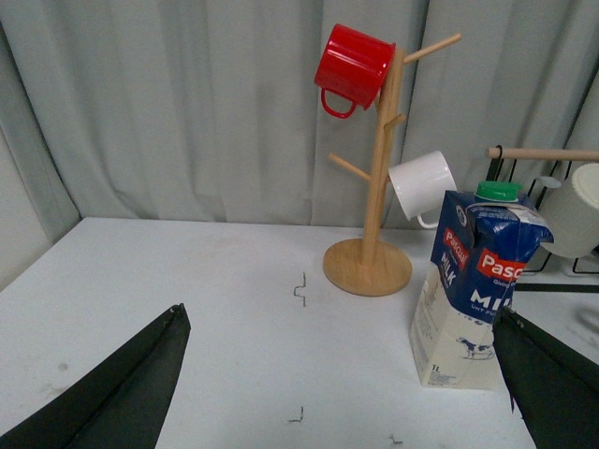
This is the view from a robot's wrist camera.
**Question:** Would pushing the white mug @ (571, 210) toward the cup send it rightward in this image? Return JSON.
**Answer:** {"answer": "no"}

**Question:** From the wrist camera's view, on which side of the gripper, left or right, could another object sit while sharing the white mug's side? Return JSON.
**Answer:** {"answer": "right"}

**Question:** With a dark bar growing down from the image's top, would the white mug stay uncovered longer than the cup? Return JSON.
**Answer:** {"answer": "yes"}

